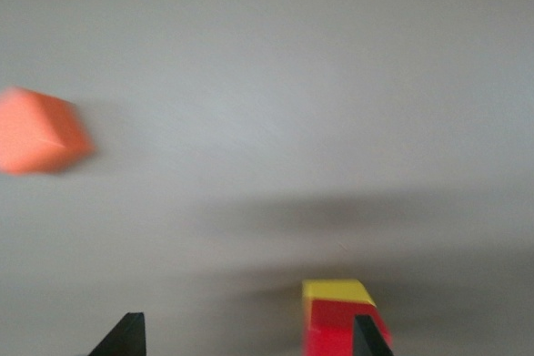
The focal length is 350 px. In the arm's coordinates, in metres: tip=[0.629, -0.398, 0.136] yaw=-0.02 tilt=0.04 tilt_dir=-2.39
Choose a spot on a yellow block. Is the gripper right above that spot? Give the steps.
Yellow block: at (343, 289)
Spot straight below the gripper: (265, 240)
Gap right in the image: about 0.065 m
Gap up in the image: about -0.037 m
Image right, in the arm's axes = (cos(yaw), sin(yaw)) = (cos(-0.02), sin(-0.02)) = (1.000, -0.020)
Image up, in the arm's axes = (-sin(yaw), cos(yaw)) = (0.020, 1.000)
Move = gap right * image right + gap up * image up = 0.065 * (1.000, -0.020) + (-0.037) * (0.020, 1.000) = (0.064, -0.038) m
New position = tip + move = (0.629, -0.398) + (0.064, -0.038) = (0.693, -0.436) m
Length of the move = sqrt(0.064^2 + (-0.038)^2) = 0.074 m
Lined up (within 0.02 m)? 0.074 >= 0.02, so no
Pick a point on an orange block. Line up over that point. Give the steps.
Orange block: at (31, 132)
Spot straight below the gripper: (265, 240)
Gap right in the image: about -0.171 m
Gap up in the image: about 0.095 m
Image right, in the arm's axes = (cos(yaw), sin(yaw)) = (cos(-0.02), sin(-0.02)) = (1.000, -0.020)
Image up, in the arm's axes = (-sin(yaw), cos(yaw)) = (0.020, 1.000)
Move = gap right * image right + gap up * image up = -0.171 * (1.000, -0.020) + 0.095 * (0.020, 1.000) = (-0.169, 0.098) m
New position = tip + move = (0.629, -0.398) + (-0.169, 0.098) = (0.460, -0.300) m
Length of the move = sqrt((-0.169)^2 + 0.098^2) = 0.195 m
Lined up before the move (within 0.02 m)? 0.195 >= 0.02, so no
